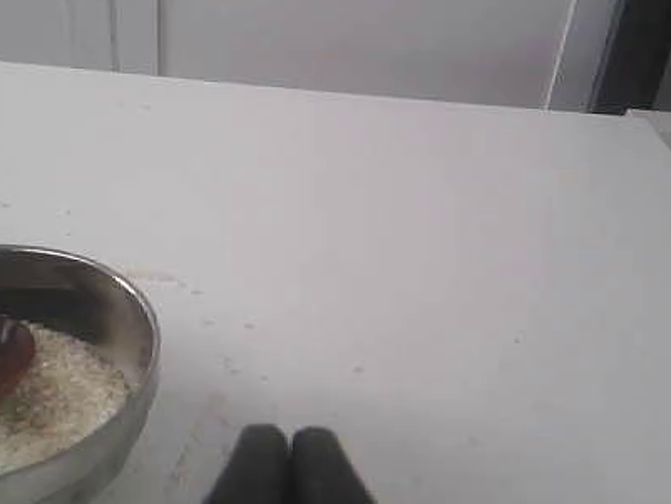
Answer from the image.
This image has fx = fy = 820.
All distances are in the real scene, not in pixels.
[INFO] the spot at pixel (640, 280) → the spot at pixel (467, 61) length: 65 centimeters
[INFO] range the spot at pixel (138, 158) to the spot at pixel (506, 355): 30 centimeters
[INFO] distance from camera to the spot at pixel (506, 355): 43 centimeters
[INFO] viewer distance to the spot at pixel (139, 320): 32 centimeters
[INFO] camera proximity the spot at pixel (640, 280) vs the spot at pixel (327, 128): The spot at pixel (640, 280)
